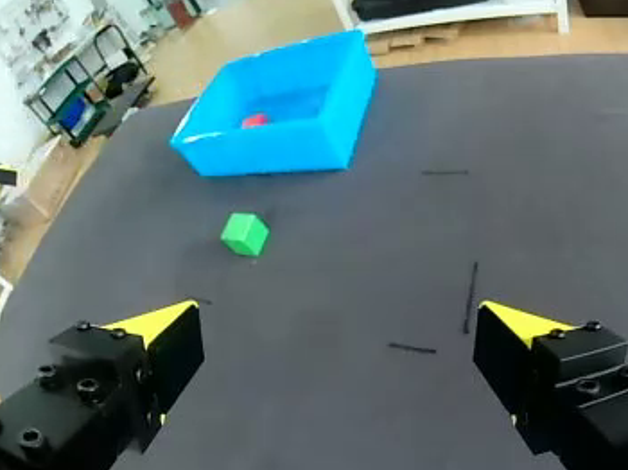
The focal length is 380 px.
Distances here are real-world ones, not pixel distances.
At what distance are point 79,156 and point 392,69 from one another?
12.004 feet

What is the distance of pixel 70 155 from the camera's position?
3.075 m

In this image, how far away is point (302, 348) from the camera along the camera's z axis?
0.301 m

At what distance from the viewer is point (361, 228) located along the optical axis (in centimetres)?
34.0

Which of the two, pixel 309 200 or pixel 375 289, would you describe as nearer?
pixel 375 289

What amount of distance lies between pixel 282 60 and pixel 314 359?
37.7 cm

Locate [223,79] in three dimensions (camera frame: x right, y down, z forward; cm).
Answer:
(-13.4, -21.7, 50.1)

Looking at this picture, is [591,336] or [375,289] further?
[375,289]

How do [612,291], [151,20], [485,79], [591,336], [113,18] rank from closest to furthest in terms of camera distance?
[591,336] < [612,291] < [485,79] < [113,18] < [151,20]

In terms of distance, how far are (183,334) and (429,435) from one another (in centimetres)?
19.5

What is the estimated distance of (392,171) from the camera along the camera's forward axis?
0.361 metres

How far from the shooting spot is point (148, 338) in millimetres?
83

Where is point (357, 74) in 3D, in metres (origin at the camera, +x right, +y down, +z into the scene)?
(0.047, -0.175, 0.389)

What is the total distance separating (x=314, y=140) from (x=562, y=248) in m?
0.242

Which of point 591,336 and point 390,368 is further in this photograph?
point 390,368

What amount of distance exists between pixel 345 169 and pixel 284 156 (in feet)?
0.218

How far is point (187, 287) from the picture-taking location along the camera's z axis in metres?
0.398

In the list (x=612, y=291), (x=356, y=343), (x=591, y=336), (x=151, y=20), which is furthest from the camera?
(x=151, y=20)

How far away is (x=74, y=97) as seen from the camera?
328.3 cm

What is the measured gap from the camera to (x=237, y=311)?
351 mm

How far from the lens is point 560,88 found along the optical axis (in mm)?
314

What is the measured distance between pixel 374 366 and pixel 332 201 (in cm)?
17.1

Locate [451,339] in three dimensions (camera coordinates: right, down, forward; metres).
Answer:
(0.094, 0.077, 0.250)
